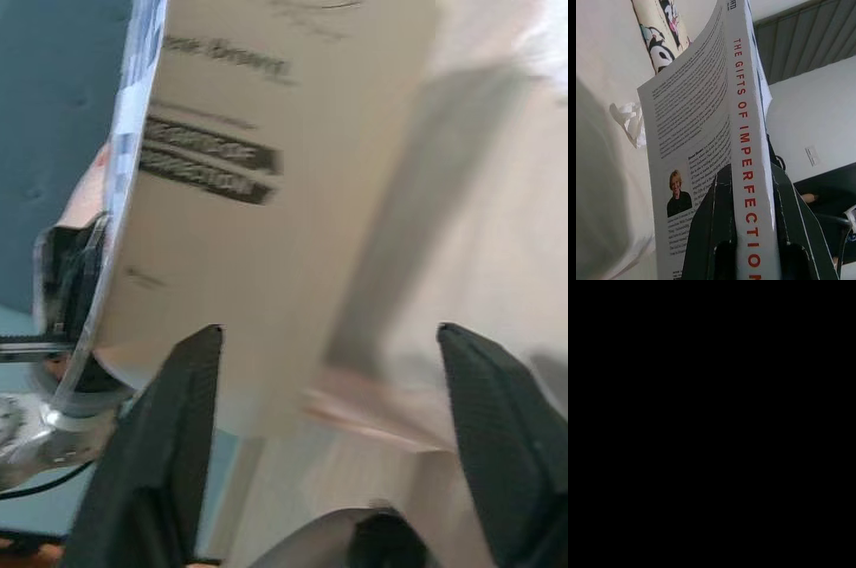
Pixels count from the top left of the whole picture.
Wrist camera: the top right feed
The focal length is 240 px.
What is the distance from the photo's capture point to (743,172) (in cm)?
7.3

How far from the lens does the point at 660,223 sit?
0.161 m

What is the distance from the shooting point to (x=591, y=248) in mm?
153

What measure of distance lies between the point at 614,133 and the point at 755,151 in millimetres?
194

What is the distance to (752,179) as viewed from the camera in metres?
0.071

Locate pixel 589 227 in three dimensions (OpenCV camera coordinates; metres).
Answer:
(-0.082, 0.057, 0.154)

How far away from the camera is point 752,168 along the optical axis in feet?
0.239

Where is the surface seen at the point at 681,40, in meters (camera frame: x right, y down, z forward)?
(-0.141, -0.405, 0.963)

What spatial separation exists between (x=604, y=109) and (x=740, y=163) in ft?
0.665

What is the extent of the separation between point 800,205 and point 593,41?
11.86 inches

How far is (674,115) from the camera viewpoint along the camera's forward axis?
0.609ft

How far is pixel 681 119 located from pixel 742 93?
94 millimetres

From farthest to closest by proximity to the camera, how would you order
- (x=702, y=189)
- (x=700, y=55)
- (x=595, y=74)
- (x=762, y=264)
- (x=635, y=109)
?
(x=635, y=109) → (x=595, y=74) → (x=700, y=55) → (x=702, y=189) → (x=762, y=264)

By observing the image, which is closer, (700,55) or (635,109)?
(700,55)

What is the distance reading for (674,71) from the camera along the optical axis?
0.645 feet

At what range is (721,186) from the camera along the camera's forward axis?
81mm

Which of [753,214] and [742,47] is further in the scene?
[742,47]
